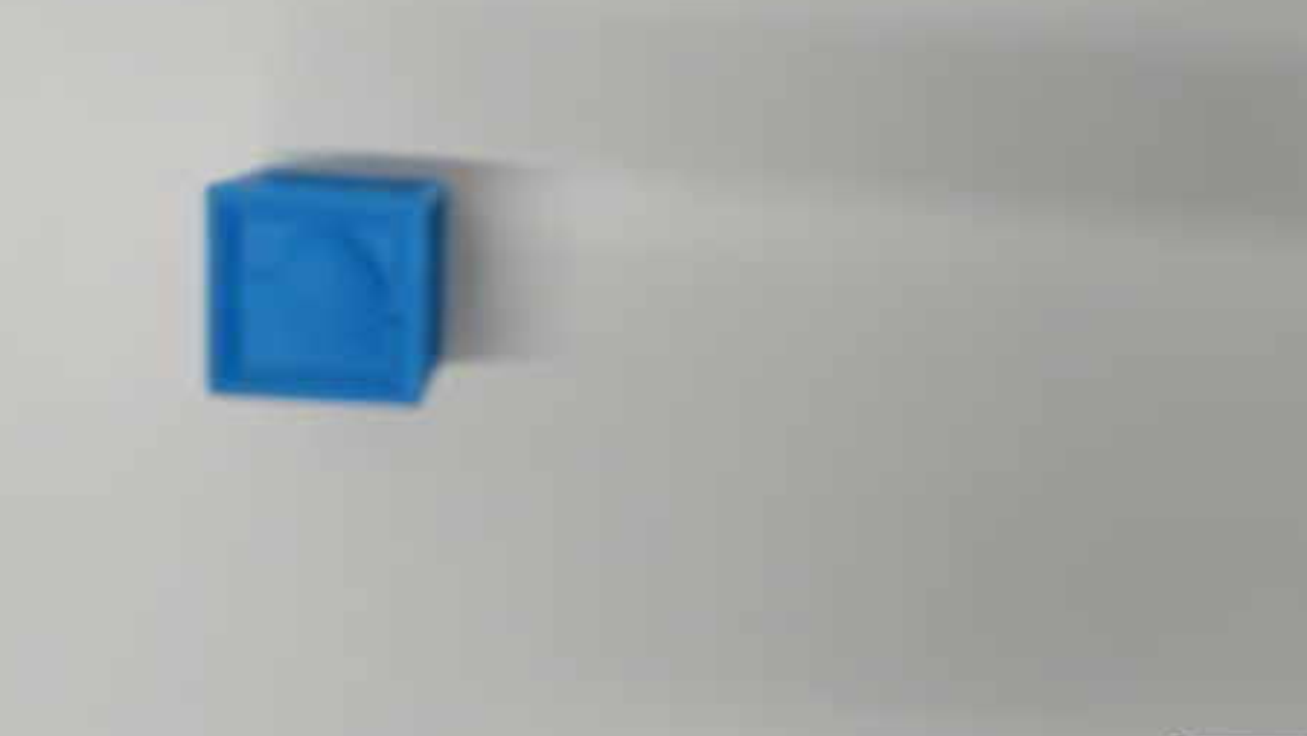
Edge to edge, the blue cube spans 5.7cm.
